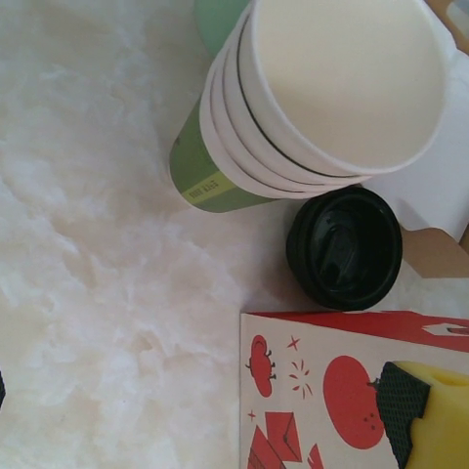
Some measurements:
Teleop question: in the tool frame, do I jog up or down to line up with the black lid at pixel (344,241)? down
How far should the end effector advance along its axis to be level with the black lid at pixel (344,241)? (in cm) 19.3 centimeters
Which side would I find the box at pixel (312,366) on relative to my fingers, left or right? right
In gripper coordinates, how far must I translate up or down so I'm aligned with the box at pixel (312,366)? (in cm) down: 7.6 centimeters
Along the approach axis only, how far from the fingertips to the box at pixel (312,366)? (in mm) 81 millimeters
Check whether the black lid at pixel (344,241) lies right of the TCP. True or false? true
